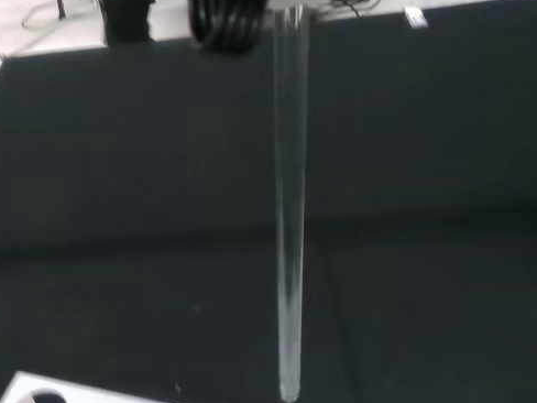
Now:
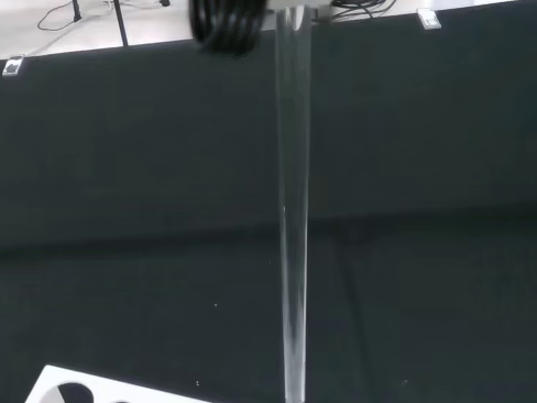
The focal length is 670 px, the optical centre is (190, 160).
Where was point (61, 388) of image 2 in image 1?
[35, 397]
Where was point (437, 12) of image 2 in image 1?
[424, 10]
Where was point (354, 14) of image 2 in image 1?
[341, 12]
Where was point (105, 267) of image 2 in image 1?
[84, 268]
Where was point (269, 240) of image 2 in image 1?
[252, 239]
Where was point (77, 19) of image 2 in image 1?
[62, 17]
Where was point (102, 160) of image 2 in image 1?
[82, 158]
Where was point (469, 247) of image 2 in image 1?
[456, 245]
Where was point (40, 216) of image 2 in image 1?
[17, 216]
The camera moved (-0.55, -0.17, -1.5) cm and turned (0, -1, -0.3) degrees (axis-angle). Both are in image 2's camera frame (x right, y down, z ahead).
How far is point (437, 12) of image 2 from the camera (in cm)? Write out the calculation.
In image 1: (424, 10)
Lens distortion: small
Without the rotation = (424, 10) rotated by (0, 1, 0.3) degrees = (438, 10)
Shift in y = 10 - 12 = -2 px, too small to triangulate
Estimated depth ≈ 81.1 cm
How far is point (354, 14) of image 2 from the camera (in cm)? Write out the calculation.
In image 1: (341, 12)
Lens distortion: small
Without the rotation = (341, 12) rotated by (0, 1, 0.3) degrees = (354, 12)
Shift in y = 12 - 14 = -2 px, too small to triangulate
Estimated depth ≈ 237.0 cm
